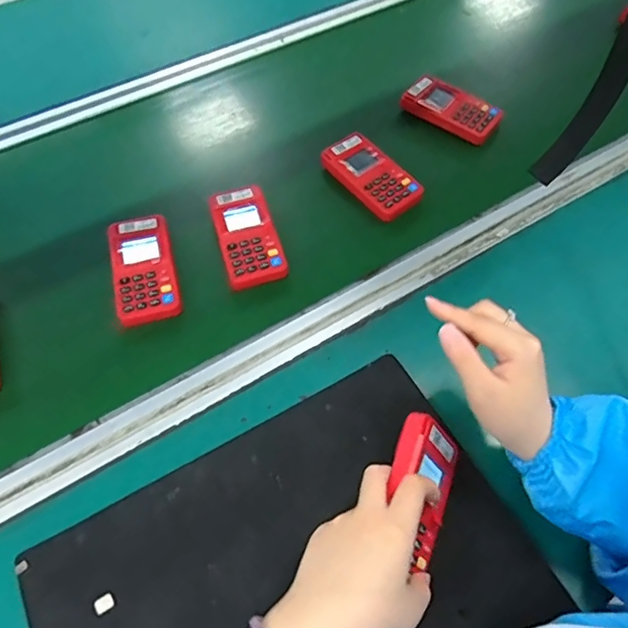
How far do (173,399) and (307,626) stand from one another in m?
0.24

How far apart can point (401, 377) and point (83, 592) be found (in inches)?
12.10

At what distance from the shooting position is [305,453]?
0.44 metres

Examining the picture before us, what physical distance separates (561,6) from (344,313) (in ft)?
2.62

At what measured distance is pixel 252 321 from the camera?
0.56 m

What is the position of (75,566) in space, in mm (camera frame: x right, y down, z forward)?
(-183, 193, 401)

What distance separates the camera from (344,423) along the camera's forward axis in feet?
1.50

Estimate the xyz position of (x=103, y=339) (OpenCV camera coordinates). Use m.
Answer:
(-0.213, 0.025, 0.531)

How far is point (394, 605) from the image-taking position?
315 mm

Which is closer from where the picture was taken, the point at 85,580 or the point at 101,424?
the point at 85,580

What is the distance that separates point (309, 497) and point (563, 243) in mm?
375

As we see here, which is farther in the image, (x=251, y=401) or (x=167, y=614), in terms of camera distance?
(x=251, y=401)

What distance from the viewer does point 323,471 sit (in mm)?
435

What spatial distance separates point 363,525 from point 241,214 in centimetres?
35.8

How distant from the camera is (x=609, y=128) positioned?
739 millimetres

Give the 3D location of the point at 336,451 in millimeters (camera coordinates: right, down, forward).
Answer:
(19, 116, 444)

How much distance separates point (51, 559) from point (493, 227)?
0.52 meters

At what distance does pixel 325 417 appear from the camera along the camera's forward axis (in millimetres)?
459

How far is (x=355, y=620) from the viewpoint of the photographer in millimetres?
304

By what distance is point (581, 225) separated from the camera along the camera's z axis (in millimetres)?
557

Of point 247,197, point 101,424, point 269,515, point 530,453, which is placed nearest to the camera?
point 530,453

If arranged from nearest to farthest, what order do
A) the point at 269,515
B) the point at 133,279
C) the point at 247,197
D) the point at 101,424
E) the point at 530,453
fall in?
1. the point at 530,453
2. the point at 269,515
3. the point at 101,424
4. the point at 133,279
5. the point at 247,197

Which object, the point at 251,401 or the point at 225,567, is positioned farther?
the point at 251,401
